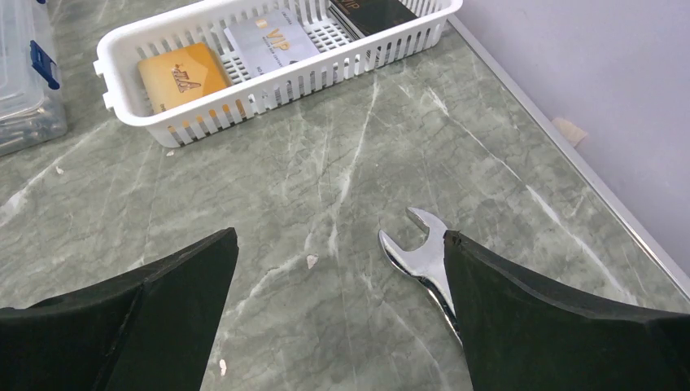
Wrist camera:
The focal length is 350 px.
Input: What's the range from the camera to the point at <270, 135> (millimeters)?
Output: 265
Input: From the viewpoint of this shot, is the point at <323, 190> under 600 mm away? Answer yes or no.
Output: yes
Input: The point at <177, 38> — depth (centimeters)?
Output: 28.4
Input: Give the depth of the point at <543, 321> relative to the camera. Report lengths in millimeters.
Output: 71
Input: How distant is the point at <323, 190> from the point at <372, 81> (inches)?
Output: 4.4
